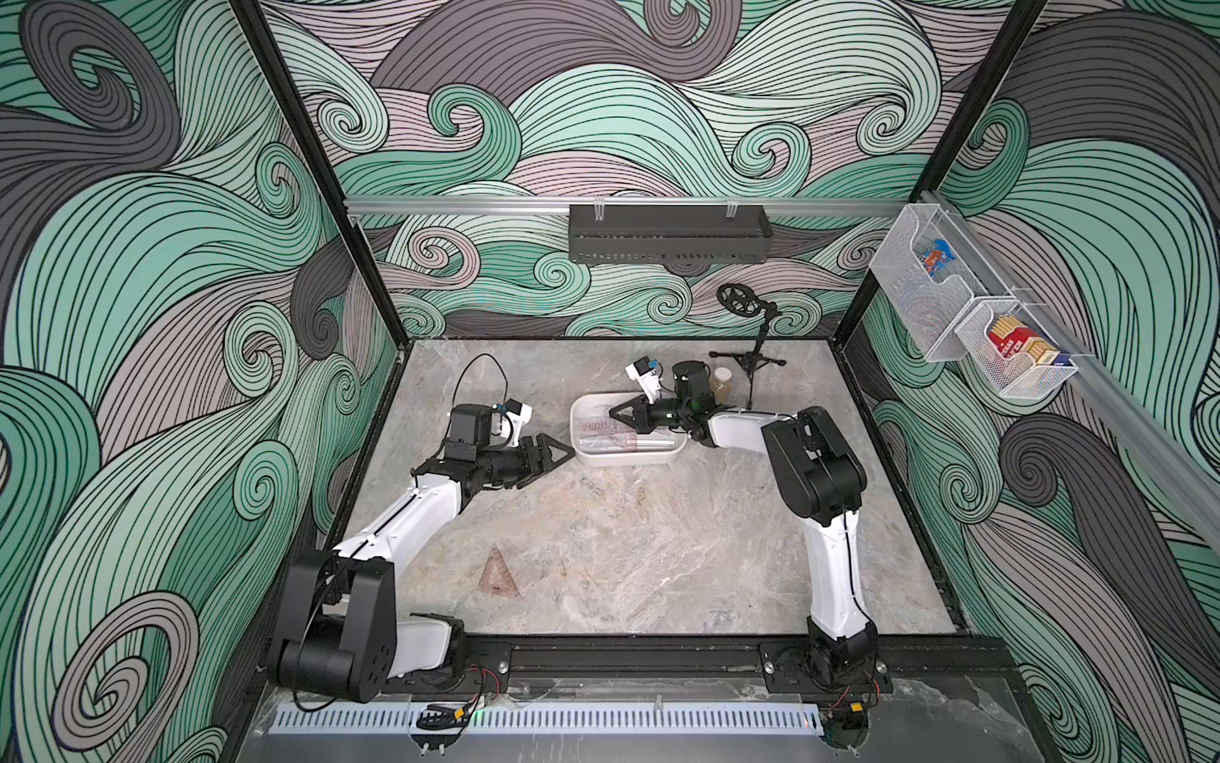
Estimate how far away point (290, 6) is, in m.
0.731
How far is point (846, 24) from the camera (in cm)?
76.3
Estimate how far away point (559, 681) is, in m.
0.739
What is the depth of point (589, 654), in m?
0.771
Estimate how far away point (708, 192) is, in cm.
97.1
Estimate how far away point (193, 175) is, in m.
0.641
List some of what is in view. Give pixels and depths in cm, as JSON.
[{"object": "red boxes in bin", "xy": [1009, 336], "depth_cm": 67.7}, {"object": "black front base rail", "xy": [931, 659], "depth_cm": 76.6}, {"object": "pink small triangle ruler", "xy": [497, 577], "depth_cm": 84.6}, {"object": "white perforated cable duct", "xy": [771, 714], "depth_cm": 71.1}, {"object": "black tripod microphone stand", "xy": [743, 301], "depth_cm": 98.0}, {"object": "blue packet in bin", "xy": [934, 261], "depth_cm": 85.7}]
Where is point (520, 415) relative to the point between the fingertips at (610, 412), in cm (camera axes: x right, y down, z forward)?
-16.4, -0.8, -17.1
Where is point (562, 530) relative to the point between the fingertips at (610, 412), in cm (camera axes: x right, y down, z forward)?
-9.5, 22.5, -8.6
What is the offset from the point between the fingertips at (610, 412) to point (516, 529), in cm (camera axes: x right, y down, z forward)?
-18.5, 22.3, -8.4
